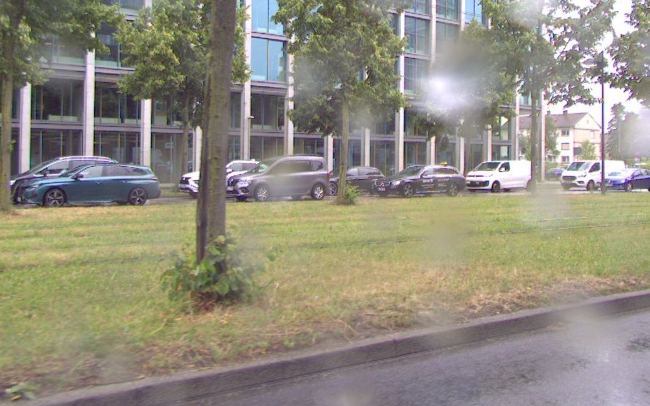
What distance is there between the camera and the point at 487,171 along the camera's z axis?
3695 cm

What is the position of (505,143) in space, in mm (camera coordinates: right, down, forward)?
(18414, -6015, 64530)

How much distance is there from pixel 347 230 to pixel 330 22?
12.0 metres

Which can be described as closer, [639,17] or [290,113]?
[639,17]

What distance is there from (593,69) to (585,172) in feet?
35.3

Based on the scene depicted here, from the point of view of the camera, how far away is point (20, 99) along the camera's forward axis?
35.0m

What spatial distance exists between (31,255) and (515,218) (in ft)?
35.2

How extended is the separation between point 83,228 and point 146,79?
17257mm

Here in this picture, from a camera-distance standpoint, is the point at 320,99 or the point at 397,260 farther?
the point at 320,99

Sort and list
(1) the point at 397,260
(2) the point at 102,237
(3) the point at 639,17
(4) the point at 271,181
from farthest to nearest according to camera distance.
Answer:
1. (3) the point at 639,17
2. (4) the point at 271,181
3. (2) the point at 102,237
4. (1) the point at 397,260

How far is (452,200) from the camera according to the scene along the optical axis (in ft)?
68.8

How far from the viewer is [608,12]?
2424cm

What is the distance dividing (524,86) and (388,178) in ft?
22.9

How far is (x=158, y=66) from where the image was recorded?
26.5 metres

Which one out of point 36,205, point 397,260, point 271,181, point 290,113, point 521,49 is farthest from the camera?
point 290,113

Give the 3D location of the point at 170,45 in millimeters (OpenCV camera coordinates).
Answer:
(-7441, -7285, 28805)

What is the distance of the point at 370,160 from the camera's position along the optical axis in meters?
53.9

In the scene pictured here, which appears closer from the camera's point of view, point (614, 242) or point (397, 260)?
point (397, 260)

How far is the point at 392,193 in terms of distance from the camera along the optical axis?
914 inches

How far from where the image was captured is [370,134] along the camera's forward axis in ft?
176

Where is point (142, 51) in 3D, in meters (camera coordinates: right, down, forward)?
(-8.39, -6.67, 27.36)

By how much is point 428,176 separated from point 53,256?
22935 millimetres

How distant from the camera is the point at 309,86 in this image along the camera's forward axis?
3669 centimetres
